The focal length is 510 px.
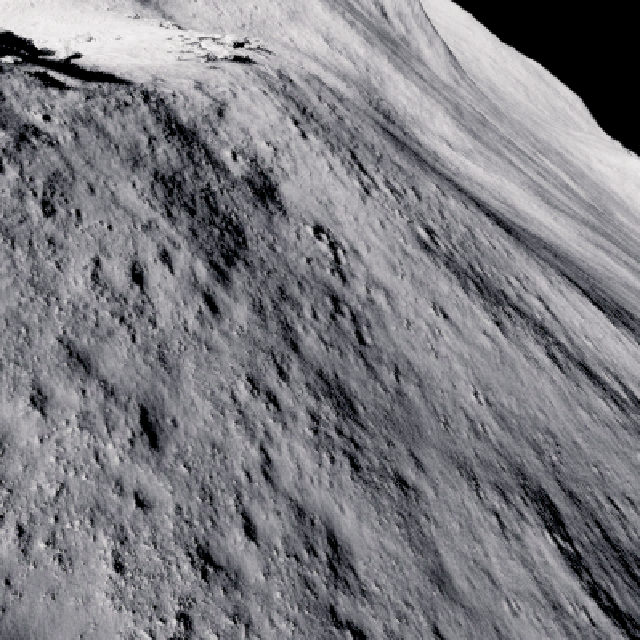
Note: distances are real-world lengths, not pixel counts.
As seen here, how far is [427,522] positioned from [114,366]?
769cm

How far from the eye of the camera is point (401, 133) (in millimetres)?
79672

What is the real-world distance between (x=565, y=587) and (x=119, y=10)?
213ft

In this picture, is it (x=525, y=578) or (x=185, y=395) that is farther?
(x=525, y=578)

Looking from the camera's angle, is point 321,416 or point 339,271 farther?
point 339,271

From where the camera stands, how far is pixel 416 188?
34520mm

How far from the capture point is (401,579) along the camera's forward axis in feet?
34.7

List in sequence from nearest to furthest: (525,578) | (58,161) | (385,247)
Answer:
1. (58,161)
2. (525,578)
3. (385,247)

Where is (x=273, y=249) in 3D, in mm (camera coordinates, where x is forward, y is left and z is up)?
(16402, 1575, 2339)

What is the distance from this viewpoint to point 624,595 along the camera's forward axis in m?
15.3

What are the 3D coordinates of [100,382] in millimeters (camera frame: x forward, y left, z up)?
(8875, 3960, -1101)

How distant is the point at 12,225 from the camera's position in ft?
32.2

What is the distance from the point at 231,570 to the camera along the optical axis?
829cm

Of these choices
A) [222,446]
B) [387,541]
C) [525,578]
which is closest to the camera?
[222,446]

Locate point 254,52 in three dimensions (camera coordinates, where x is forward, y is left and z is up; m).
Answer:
(37.03, 5.07, 20.58)

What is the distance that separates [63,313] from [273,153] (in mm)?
15453

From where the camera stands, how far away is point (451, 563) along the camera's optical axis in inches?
469

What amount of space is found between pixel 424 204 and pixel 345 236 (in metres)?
13.5

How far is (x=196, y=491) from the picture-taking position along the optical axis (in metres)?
8.77

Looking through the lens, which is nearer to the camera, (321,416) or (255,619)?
(255,619)

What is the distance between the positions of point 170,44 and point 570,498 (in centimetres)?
3617

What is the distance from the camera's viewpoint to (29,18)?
47.2 m

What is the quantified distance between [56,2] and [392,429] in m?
62.6
